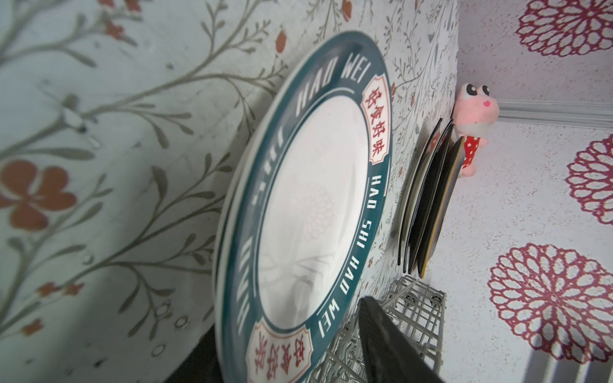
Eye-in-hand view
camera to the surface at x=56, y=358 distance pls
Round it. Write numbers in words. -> seven centimetres
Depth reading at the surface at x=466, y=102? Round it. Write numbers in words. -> forty-nine centimetres
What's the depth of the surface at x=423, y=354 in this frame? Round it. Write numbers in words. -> eighteen centimetres
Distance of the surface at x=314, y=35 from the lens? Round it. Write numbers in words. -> eleven centimetres
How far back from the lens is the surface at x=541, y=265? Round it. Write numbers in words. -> forty-seven centimetres
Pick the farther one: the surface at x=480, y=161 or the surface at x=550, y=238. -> the surface at x=480, y=161
